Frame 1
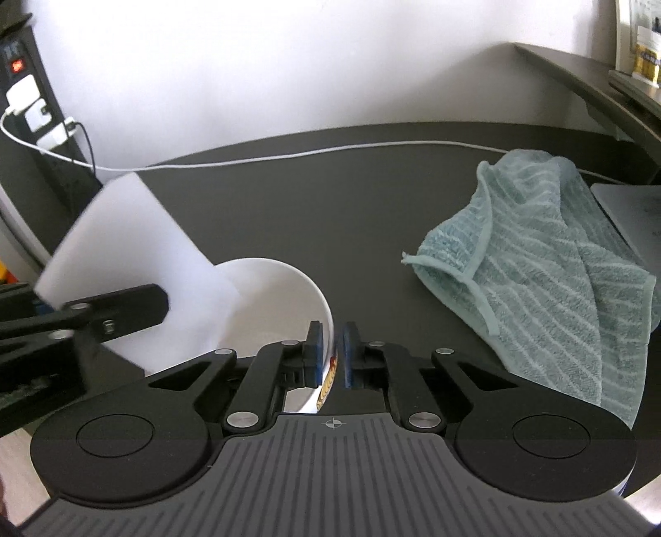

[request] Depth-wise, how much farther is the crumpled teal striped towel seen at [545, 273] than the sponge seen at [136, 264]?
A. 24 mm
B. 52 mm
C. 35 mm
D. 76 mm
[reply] D.
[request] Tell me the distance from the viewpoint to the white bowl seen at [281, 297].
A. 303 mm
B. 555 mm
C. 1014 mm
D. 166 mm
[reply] D.
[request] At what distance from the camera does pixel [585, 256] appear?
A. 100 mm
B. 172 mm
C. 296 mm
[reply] B.
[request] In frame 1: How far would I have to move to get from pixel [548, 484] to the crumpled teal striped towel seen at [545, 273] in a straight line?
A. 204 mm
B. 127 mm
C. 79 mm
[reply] A.
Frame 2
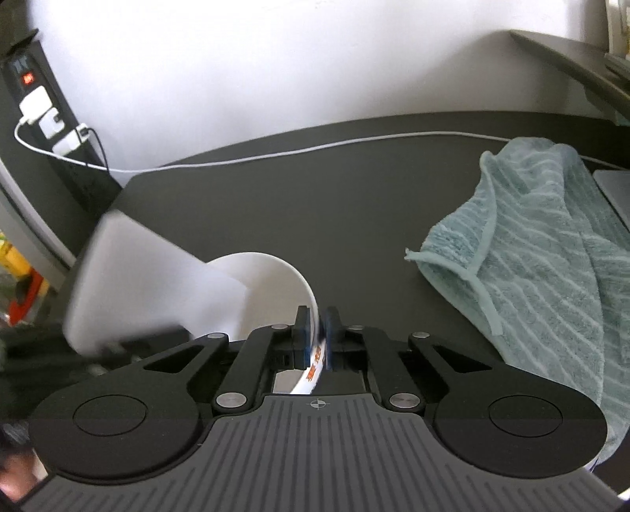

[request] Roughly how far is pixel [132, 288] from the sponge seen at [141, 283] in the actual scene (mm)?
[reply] 6 mm
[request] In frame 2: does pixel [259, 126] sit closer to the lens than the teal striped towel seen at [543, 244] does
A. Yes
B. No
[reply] B.
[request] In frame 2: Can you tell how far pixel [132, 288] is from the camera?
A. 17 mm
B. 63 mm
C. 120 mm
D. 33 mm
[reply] C.
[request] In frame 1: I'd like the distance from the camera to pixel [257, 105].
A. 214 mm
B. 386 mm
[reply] B.
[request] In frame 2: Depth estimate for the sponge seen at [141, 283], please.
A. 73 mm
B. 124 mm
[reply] B.
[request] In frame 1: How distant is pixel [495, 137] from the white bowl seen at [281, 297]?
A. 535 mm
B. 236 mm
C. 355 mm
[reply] C.
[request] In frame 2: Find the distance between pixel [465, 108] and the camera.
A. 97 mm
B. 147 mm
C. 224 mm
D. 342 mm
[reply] D.
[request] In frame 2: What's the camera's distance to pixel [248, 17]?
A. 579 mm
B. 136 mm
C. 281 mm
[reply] C.
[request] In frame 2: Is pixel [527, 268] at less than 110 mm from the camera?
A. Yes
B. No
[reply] B.
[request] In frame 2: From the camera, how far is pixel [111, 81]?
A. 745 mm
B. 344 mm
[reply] B.
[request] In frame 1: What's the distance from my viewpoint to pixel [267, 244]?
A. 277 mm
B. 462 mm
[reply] A.
